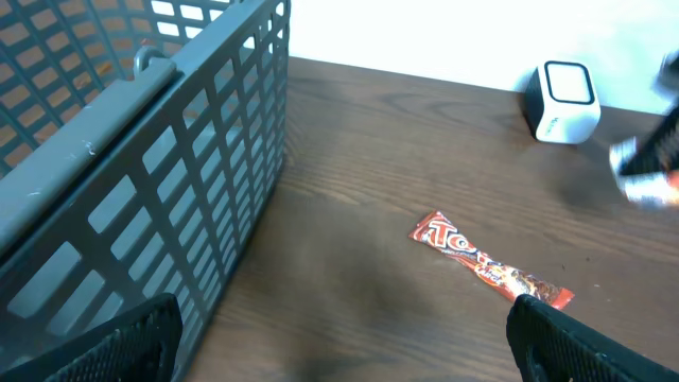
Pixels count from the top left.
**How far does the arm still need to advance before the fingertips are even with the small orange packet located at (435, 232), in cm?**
Around 28.5 cm

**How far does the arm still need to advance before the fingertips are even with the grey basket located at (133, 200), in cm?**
Around 6.7 cm

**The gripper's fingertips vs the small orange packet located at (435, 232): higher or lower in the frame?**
Lower

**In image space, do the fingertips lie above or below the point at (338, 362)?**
Above

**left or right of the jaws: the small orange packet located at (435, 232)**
Right

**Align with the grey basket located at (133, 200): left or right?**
Left

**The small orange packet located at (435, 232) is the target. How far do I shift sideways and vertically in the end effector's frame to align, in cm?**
11.4 cm to the right, 15.8 cm down

